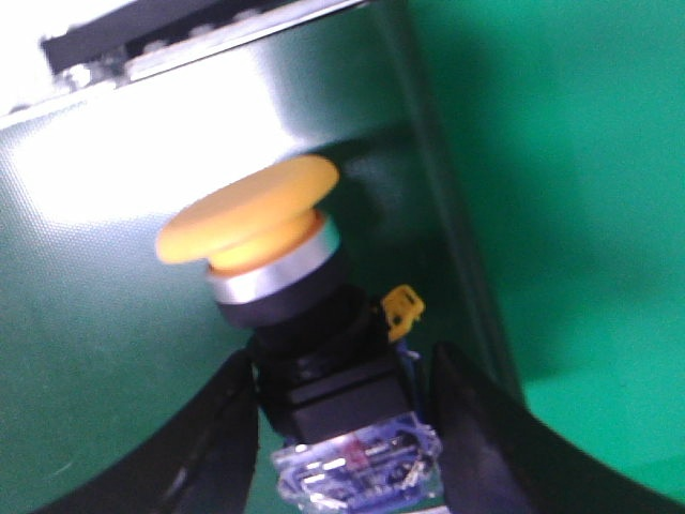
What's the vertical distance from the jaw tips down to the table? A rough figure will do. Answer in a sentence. The drop is 4 inches.
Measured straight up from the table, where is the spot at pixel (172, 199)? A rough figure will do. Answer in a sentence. It's 3 inches up.
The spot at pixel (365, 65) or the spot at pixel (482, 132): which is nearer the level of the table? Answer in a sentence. It's the spot at pixel (482, 132).
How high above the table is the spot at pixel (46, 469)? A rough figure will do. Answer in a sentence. It's 3 inches up.
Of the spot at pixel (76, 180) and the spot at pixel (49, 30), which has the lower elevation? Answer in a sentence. It's the spot at pixel (49, 30).
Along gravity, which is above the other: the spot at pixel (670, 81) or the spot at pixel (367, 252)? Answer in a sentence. It's the spot at pixel (367, 252).
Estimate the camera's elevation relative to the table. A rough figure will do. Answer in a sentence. It's 9 inches up.
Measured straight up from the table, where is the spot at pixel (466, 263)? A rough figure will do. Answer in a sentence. Its height is 3 inches.
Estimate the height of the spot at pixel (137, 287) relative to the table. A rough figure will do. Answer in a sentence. Its height is 3 inches.
